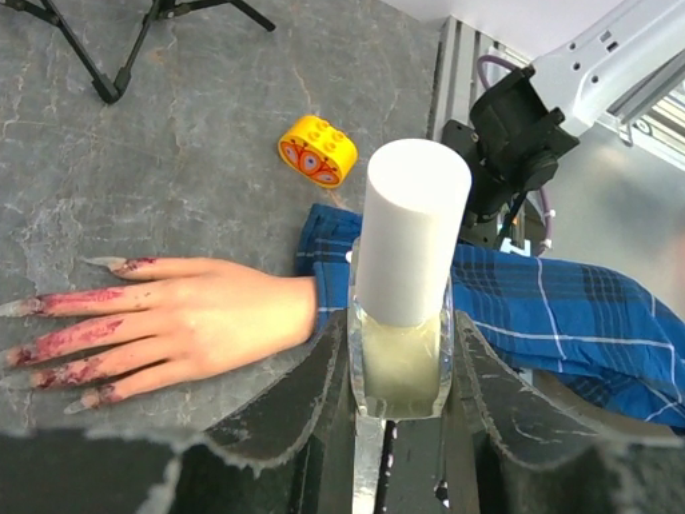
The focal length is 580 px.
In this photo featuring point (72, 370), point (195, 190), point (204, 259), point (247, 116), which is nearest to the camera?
point (72, 370)

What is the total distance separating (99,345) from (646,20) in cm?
43.3

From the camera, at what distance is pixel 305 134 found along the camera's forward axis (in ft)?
1.626

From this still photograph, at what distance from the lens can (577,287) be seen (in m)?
0.502

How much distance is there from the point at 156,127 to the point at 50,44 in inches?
4.15

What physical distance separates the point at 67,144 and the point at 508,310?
1.192ft

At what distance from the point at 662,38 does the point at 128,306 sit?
0.414m

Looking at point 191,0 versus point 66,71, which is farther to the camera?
point 191,0

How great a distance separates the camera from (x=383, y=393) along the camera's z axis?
111 millimetres

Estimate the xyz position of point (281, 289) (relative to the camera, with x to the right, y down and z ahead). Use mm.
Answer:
(-41, 22, 409)

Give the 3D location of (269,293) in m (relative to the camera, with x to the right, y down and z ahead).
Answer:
(-0.049, 0.025, 0.404)

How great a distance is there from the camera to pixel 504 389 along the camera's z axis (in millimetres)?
91

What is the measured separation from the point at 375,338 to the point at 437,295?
0.050 feet

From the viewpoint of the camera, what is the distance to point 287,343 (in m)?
0.401

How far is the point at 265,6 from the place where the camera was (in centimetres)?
61.6

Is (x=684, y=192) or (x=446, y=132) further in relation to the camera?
(x=684, y=192)

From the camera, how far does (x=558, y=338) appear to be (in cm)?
47.3

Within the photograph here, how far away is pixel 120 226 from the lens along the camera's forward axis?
43.2cm

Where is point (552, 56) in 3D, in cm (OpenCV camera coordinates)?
(16.8, -16.0, 44.2)

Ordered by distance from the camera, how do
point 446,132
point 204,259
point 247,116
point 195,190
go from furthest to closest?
point 446,132 > point 247,116 > point 195,190 > point 204,259

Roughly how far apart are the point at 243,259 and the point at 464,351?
36.2 cm

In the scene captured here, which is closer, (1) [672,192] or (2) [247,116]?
(2) [247,116]

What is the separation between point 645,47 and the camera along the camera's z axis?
40.1 centimetres
